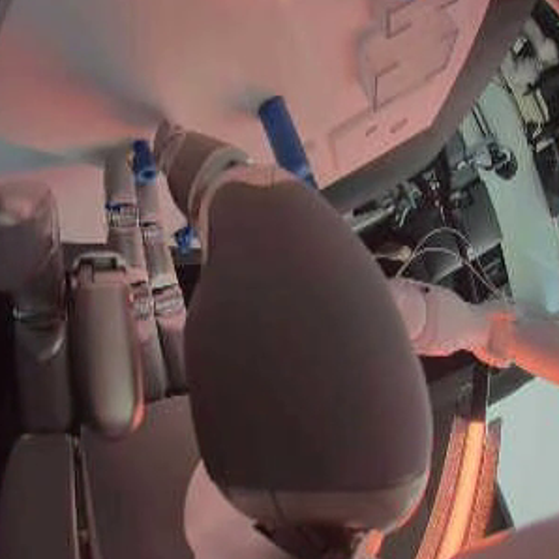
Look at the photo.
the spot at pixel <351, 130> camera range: 21 centimeters
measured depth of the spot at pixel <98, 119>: 8 centimeters
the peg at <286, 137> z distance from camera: 12 centimeters
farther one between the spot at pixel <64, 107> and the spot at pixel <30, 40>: the spot at pixel <64, 107>
